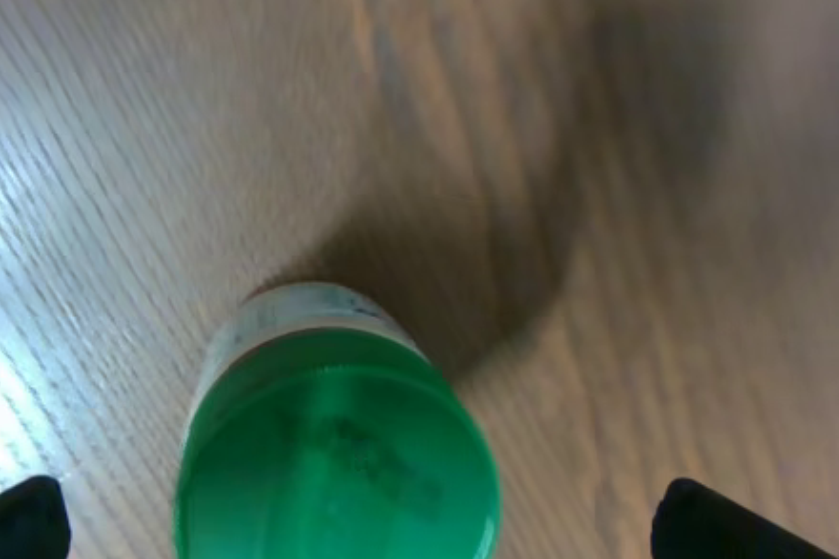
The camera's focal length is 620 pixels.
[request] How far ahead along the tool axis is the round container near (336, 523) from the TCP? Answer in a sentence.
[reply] Ignoring sideways offset, the round container near (336, 523) is ahead of the fingertips along the gripper's pointing direction by 0.7 inches.
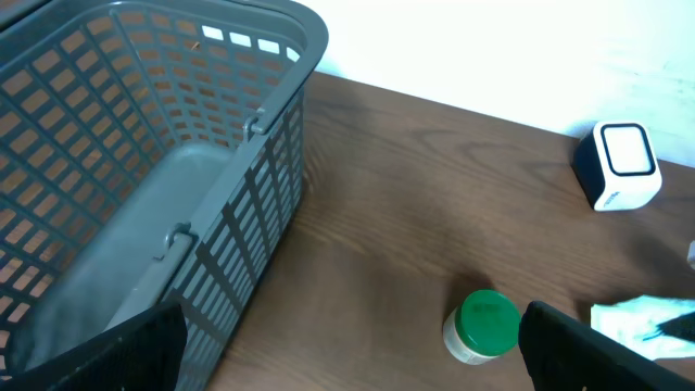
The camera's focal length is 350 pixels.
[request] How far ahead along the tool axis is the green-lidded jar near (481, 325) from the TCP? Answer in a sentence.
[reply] Ignoring sideways offset, the green-lidded jar near (481, 325) is ahead of the fingertips along the gripper's pointing direction by 8.0 inches.
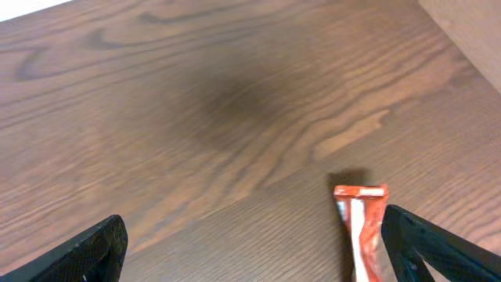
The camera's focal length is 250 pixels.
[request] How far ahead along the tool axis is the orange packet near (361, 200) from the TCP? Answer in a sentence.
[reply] Ignoring sideways offset, the orange packet near (361, 200) is ahead of the fingertips along the gripper's pointing direction by 5.5 inches.
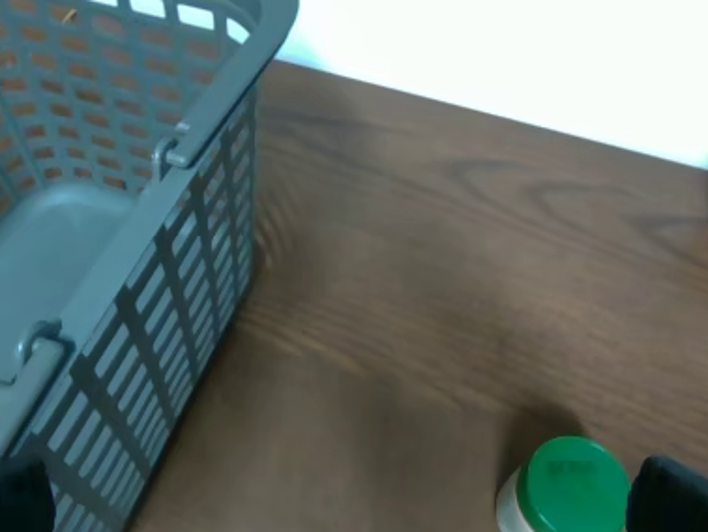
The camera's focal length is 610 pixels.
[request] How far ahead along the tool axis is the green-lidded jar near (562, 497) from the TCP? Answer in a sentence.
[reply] Ignoring sideways offset, the green-lidded jar near (562, 497) is ahead of the fingertips along the gripper's pointing direction by 8.1 inches.
